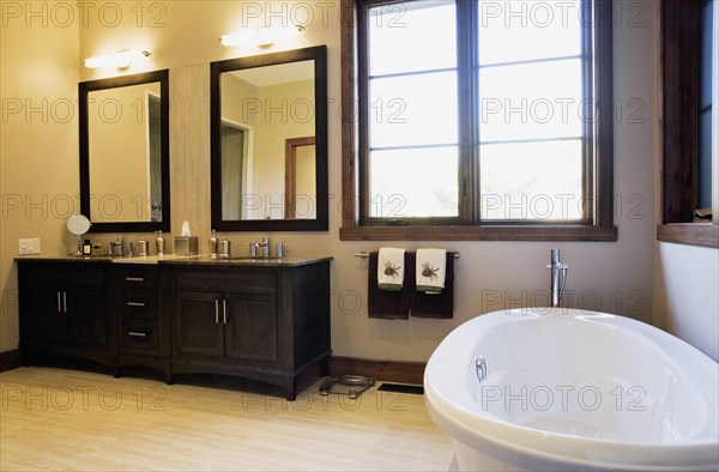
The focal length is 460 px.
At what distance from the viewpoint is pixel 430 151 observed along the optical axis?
278 centimetres

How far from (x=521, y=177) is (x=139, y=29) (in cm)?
293

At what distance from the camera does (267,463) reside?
185 centimetres

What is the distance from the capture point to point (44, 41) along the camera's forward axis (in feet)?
10.9

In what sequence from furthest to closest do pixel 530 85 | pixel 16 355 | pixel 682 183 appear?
pixel 16 355 → pixel 530 85 → pixel 682 183

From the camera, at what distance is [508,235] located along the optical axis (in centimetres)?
255

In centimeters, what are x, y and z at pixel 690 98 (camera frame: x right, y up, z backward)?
(152, 63, -209)

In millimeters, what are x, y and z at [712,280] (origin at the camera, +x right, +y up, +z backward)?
(1244, -158, -1610)

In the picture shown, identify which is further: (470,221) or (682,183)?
(470,221)

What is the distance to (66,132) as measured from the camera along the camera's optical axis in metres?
3.47

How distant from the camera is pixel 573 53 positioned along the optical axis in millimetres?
2533

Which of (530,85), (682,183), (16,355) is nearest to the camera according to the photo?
(682,183)

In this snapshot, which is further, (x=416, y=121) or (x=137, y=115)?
(x=137, y=115)

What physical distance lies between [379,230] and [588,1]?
171 centimetres

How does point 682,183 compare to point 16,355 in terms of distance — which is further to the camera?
point 16,355

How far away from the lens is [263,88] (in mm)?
3045

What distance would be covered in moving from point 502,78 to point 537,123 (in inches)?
13.3

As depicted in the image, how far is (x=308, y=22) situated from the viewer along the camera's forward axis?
2.93 m

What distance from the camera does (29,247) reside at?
321cm

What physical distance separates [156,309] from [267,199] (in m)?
0.97

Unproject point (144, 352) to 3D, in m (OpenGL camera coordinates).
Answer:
(-1.32, -0.72, -2.81)

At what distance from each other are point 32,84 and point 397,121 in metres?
2.61

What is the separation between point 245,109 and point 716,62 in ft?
8.26
